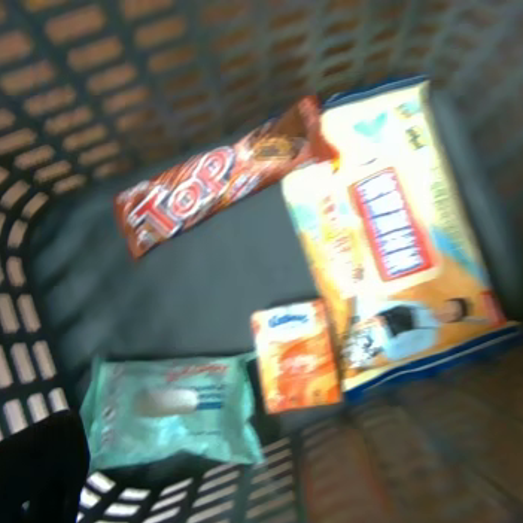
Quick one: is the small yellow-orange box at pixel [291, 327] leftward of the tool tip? Yes.
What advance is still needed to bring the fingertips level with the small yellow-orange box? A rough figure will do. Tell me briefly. 22 cm ahead.
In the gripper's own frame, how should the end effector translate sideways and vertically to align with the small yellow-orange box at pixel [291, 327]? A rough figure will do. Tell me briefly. Go 2 cm left and 12 cm down.
